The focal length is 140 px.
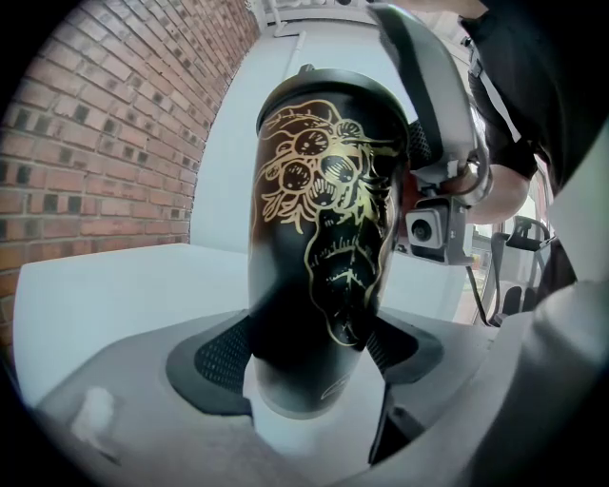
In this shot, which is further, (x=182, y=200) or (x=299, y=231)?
(x=182, y=200)

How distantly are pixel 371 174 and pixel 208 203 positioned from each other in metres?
0.730

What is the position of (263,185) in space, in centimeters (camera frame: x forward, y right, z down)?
(6.9, -2.3, -2.8)

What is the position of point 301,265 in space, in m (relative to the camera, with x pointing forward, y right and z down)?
(0.063, -0.003, 0.012)

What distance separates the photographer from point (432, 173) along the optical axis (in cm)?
7.8

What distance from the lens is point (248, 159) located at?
1.824 feet

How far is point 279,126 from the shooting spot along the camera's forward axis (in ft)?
0.205

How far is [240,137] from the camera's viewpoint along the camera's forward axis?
0.555 m

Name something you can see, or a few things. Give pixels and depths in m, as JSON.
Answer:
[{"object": "black travel cup", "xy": [324, 220], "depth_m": 0.060}]

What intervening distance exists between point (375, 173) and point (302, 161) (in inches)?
1.36

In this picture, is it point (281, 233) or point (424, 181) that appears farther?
point (424, 181)

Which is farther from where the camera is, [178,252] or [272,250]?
[178,252]

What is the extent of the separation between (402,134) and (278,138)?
6.2cm

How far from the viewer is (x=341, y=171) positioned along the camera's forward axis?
58 mm

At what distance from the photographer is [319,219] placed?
0.198 ft

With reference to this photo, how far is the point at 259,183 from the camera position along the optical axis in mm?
71

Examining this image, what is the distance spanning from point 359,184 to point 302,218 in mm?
30

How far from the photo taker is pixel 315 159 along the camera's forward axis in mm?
59
